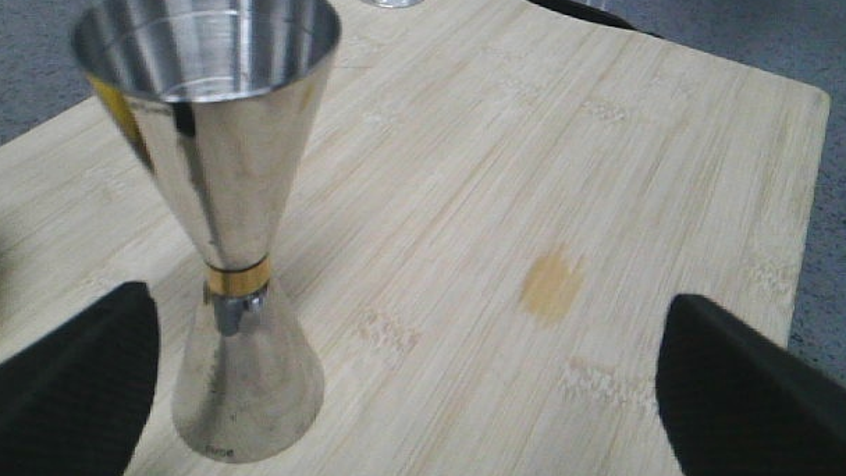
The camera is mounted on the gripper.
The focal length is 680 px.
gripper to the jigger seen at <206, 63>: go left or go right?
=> The lateral correction needed for the jigger seen at <206, 63> is to the left.
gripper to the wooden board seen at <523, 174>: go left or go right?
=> The lateral correction needed for the wooden board seen at <523, 174> is to the right.
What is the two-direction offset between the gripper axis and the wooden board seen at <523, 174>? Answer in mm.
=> To center the wooden board seen at <523, 174> on the tool axis, the gripper moves 46 millimeters to the right and 39 millimeters down.
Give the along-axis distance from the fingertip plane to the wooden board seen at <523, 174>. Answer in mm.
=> Projected onto the approach axis, the distance from the fingertips to the wooden board seen at <523, 174> comes to 157 millimeters.
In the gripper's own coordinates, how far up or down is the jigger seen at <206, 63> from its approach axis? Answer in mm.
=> The up/down offset of the jigger seen at <206, 63> from the tool axis, in gripper coordinates, is 37 millimeters up.
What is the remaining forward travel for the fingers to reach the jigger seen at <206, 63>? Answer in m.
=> The along-axis distance from the fingertips to the jigger seen at <206, 63> works out to 0.041 meters.
